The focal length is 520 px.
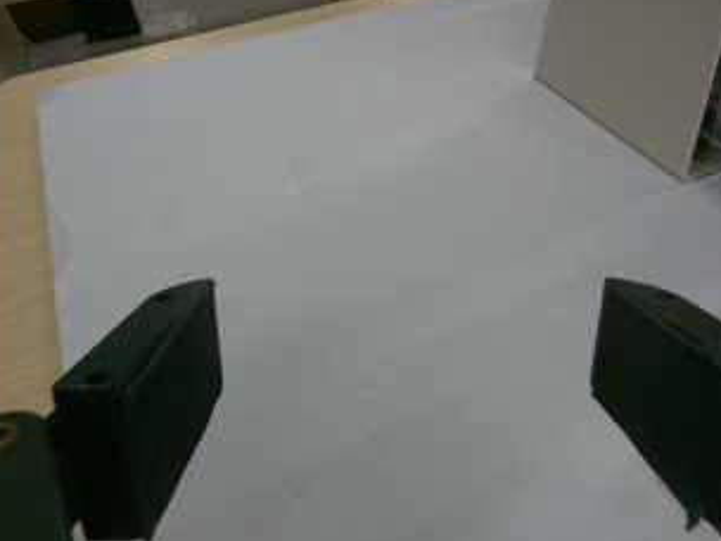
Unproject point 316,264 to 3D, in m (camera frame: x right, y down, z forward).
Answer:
(-0.020, -0.003, 0.241)

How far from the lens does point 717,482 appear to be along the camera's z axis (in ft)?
0.22

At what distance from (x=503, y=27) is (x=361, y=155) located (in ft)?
0.62

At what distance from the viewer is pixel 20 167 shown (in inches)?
12.18

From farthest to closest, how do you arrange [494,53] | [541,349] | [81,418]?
[494,53]
[541,349]
[81,418]

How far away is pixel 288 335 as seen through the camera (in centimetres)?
21.6

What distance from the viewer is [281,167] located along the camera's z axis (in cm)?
28.8

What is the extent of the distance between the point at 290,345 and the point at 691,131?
22.1 centimetres

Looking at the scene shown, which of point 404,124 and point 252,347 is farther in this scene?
point 404,124

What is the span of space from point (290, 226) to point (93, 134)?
154mm

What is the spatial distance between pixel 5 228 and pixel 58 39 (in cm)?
211.2

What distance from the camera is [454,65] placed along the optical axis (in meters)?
0.35

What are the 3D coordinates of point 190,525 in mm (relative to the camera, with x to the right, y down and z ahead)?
(-56, 84, 170)

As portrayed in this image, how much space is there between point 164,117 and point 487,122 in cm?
20.1

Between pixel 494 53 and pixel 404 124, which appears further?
pixel 494 53

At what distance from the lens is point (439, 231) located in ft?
0.82

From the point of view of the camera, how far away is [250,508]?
172 mm

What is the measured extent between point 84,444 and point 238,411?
13.4 centimetres

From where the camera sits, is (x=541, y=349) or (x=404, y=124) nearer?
(x=541, y=349)

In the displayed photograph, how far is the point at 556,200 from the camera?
0.863 ft

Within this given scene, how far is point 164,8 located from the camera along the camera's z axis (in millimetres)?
2042

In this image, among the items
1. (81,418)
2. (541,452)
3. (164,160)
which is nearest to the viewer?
(81,418)

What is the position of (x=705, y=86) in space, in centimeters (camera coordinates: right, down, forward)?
(16.2, -8.6, 23.7)
